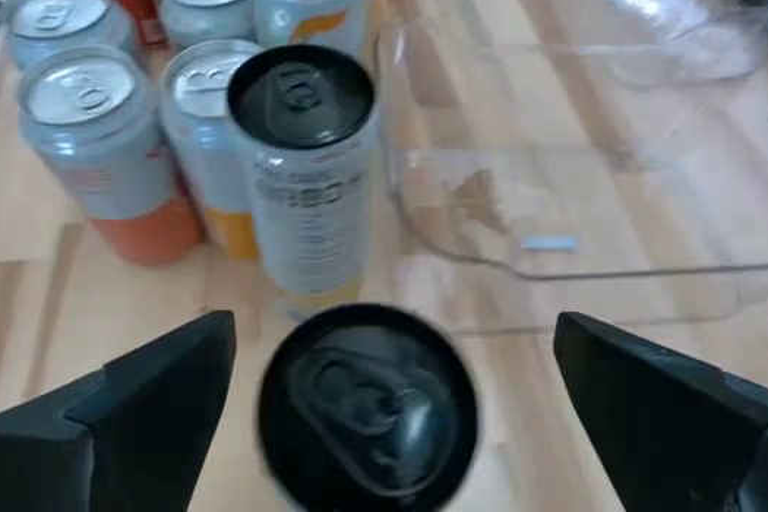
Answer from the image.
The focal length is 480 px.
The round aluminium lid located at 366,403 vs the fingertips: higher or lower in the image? The round aluminium lid located at 366,403 is lower in the image.
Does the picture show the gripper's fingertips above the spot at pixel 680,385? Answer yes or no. Yes.
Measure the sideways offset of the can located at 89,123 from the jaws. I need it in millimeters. 128 mm to the left, more or less.
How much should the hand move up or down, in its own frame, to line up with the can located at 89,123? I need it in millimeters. The gripper should go 36 mm up.
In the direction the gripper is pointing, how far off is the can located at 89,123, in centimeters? Estimated 12.2 cm.
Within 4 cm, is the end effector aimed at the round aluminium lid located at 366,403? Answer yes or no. yes
